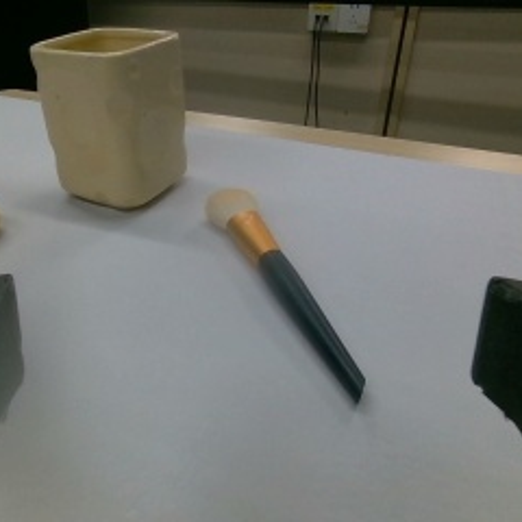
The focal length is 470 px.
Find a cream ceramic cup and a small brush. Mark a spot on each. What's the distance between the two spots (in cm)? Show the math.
Cream ceramic cup: pixel (107, 70), depth ≈ 28.0 cm
Small brush: pixel (231, 207), depth ≈ 30.7 cm
Offset in the image plane ≈ 10.9 cm
Depth offset = 30.7 - 28.0 = 2.7 cm
Distance = √(offset in the image plane² + depth offset²) = √(10.9² + 2.7²) = 11.2 cm
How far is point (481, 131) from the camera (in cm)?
135.4
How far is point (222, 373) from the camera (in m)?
0.215
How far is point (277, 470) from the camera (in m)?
0.175
